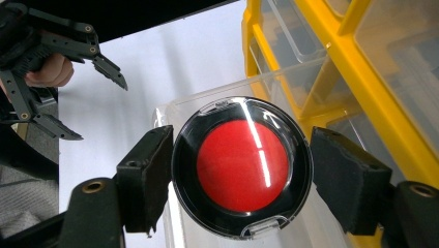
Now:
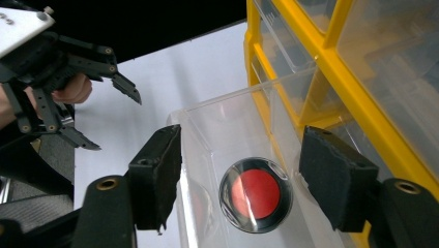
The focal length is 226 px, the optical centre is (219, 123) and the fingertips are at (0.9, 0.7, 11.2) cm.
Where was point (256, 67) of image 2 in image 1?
[254, 51]
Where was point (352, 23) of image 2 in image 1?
[379, 5]
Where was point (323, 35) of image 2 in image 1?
[339, 19]
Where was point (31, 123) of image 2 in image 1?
[1, 110]
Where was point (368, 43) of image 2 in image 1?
[393, 30]
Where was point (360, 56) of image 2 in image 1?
[383, 45]
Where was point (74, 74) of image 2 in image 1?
[49, 55]
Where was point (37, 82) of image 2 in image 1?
[4, 63]
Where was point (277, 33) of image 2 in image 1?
[282, 13]
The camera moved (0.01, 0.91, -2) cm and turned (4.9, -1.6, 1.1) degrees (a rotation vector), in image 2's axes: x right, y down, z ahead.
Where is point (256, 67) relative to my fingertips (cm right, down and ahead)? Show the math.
In image 1: (254, 51)
Lens distortion: small
Without the rotation = (254, 51) rotated by (-4.9, 1.6, -1.1) degrees = (258, 71)
Shift in y = 71 − 67 = 4 px, too small to triangulate
Depth ≈ 29.3 cm
Right of the camera = (x − centre x) × depth / focal length = (256 − 219) × 29.3 / 226 = 4.8 cm
Down from the camera = (y − centre y) × depth / focal length = (67 − 123) × 29.3 / 226 = -7.3 cm
From the fingertips = (right, down, depth) − fingertips = (4.8, -7.3, 29.3) − (0.9, 0.7, 11.2) = (3.9, -8.0, 18.1) cm
Between the fingers? no
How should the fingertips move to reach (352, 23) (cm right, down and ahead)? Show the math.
In image 1: (379, 5)
Lens distortion: small
Without the rotation = (379, 5) rotated by (-4.9, 1.6, -1.1) degrees = (380, 24)
Shift in x = 380 − 352 = 28 px
Pixels from centre = 380 − 219 = 161 px
Depth = (focal length × move right − pixels from centre × move ahead) / shift = (226 × 0.01 − 161 × (-2)) / 28 = (2.26 − (-322)) / 28 = 324.26 / 28 = 11.6 cm
Right of the camera = (x − centre x) × depth / focal length = (352 − 219) × 11.6 / 226 = 6.8 cm
Down from the camera = (y − centre y) × depth / focal length = (23 − 123) × 11.6 / 226 = -5.1 cm
From the fingertips = (right, down, depth) − fingertips = (6.8, -5.1, 11.6) − (0.9, 0.7, 11.2) = (5.9, -5.8, 0.4) cm
Between the fingers? no
